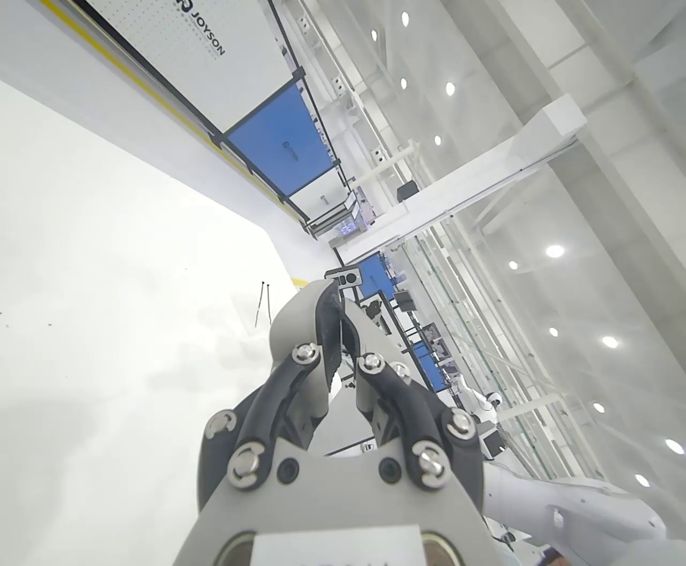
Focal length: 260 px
Camera-to-spot at pixel (538, 394) range? A rough figure will do. -> It's roughly 13 feet from the lens.
Camera-to-spot at pixel (106, 249) range? A rough figure will do. -> 1 foot from the camera.
I'd like the distance from the camera to the spot at pixel (475, 243). A rough figure will do. -> It's about 14 feet away.
How far away from the viewer does the spot at pixel (323, 181) sit? A rough figure will do. -> 11 feet.
Roughly how far is the spot at pixel (538, 394) from the spot at pixel (475, 243) in the actual scene? A rough figure will do. -> I'd say 9 feet.
Camera-to-spot at pixel (544, 318) range? A rough figure will do. -> The depth is 12 feet.
Where along the depth axis is the spot at pixel (520, 422), counting from the camera? A rough figure will do. -> Its depth is about 13 feet.
How much distance lies between the spot at pixel (323, 181) and the spot at pixel (106, 249), point to point? A rough figure will do. -> Straight line: 11 feet.
